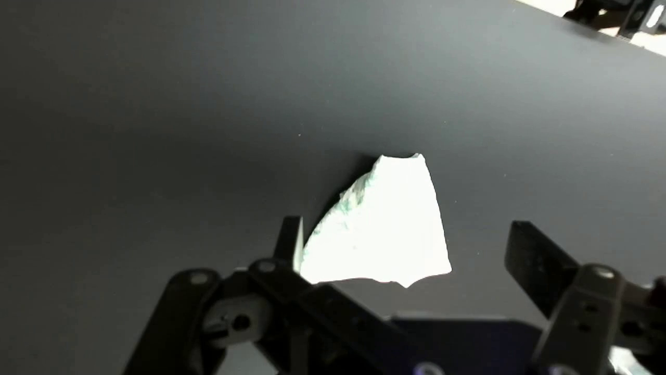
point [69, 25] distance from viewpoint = 40cm
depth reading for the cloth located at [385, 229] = 48cm
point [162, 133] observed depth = 45cm
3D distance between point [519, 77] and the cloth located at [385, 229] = 24cm
